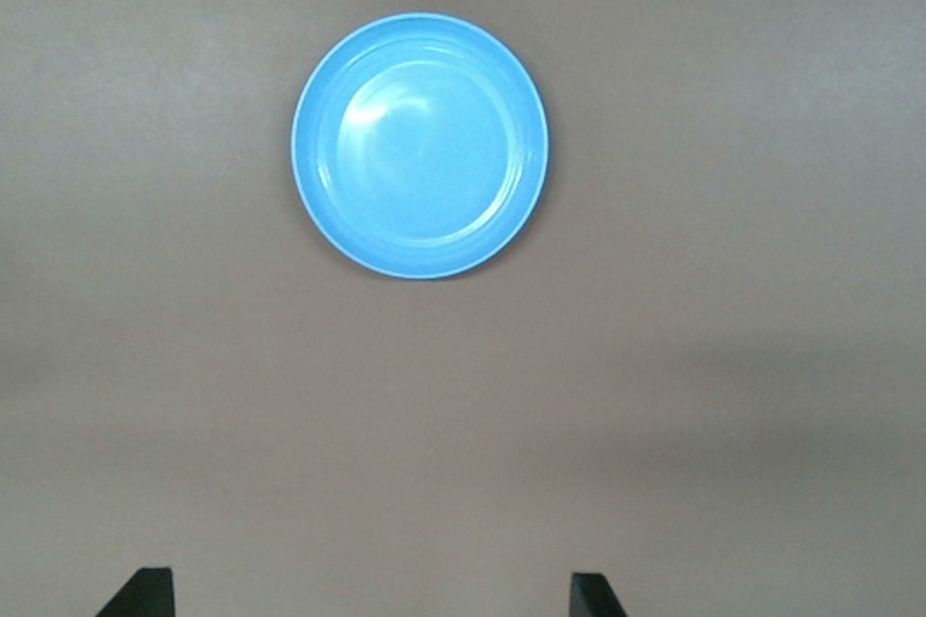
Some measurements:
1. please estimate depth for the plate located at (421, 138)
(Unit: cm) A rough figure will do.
53
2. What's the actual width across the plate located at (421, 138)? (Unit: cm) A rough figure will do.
20
